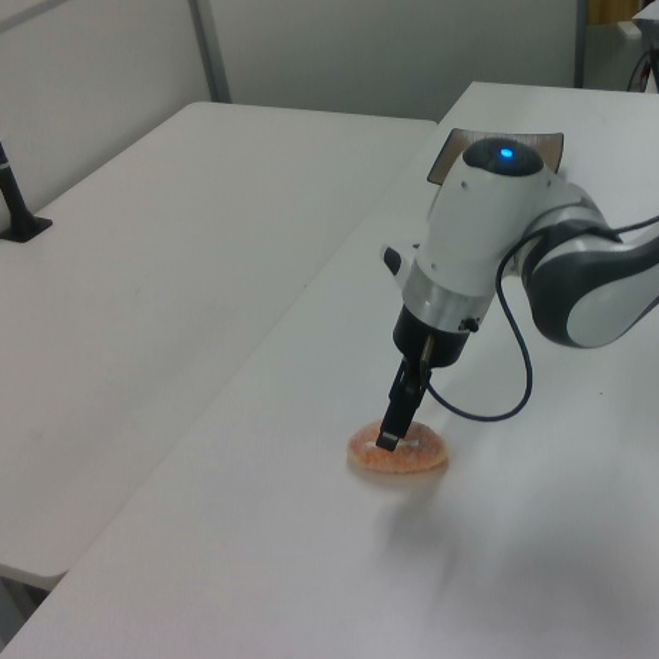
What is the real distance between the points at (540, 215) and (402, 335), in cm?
18.3
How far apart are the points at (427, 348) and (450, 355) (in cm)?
2.7
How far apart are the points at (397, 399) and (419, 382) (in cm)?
3.3
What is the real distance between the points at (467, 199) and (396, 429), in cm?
25.7
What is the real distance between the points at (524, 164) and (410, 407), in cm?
26.7
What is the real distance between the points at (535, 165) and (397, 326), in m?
0.223
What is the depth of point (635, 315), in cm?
75.1
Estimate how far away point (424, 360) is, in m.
0.865
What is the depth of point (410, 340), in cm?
86.0
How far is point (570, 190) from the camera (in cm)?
79.6
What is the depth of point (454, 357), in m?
0.876
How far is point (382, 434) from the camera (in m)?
0.916
